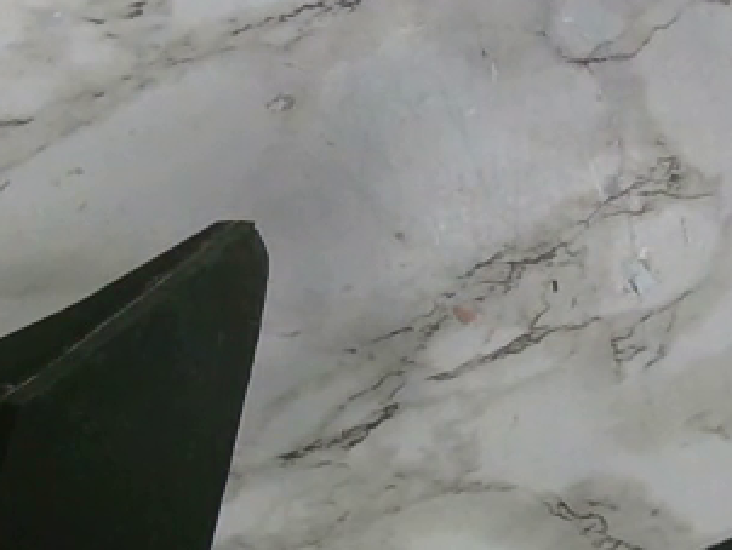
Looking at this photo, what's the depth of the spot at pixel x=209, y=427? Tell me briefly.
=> Estimated at 0.138 m.
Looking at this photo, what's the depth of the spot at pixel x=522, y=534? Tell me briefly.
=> Estimated at 0.258 m.
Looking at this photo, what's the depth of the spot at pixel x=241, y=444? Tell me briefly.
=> Estimated at 0.234 m.
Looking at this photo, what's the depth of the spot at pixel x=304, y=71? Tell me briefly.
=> Estimated at 0.217 m.
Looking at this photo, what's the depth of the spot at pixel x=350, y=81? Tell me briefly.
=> Estimated at 0.220 m.
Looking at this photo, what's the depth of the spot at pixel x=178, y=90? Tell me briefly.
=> Estimated at 0.213 m.
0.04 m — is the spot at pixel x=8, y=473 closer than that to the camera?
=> No.
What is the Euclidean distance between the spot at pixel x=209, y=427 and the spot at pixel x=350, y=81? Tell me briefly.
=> My estimate is 0.106 m.
